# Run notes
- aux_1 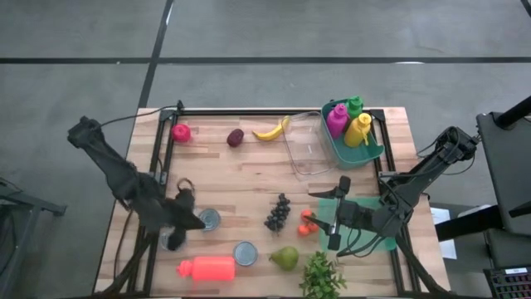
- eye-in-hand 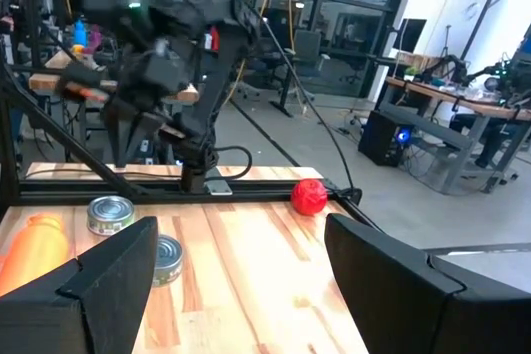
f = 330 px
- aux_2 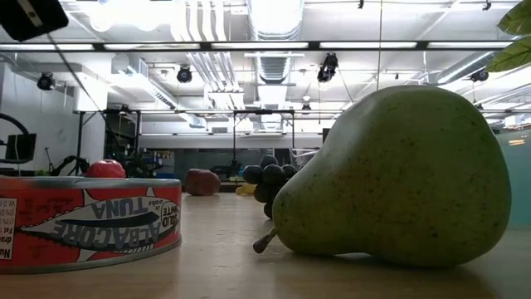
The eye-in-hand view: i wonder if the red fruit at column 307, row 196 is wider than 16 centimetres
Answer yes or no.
No
